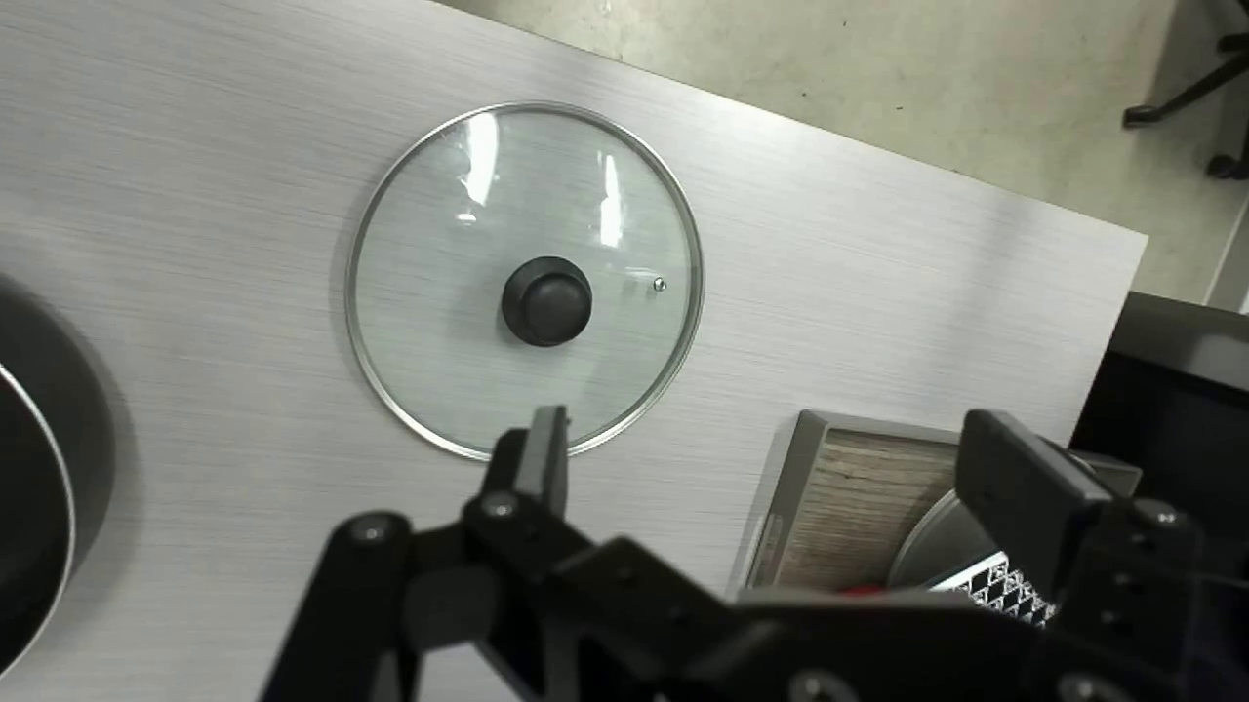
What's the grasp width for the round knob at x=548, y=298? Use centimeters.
Approximately 5.8 centimeters
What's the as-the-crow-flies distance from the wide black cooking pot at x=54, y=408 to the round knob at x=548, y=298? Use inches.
Approximately 10.2 inches
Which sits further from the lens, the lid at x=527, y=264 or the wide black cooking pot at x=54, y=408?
The lid
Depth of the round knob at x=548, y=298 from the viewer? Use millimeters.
Approximately 452 millimeters
